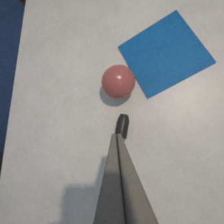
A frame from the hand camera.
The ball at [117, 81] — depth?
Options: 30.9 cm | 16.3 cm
16.3 cm
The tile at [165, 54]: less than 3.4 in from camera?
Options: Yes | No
No
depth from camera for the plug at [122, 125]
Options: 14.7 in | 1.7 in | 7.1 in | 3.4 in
7.1 in
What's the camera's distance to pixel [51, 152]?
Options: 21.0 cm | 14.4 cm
21.0 cm
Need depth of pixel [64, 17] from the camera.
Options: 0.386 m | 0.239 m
0.239 m
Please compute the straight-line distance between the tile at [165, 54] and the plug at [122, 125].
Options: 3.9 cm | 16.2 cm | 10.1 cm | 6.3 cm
10.1 cm
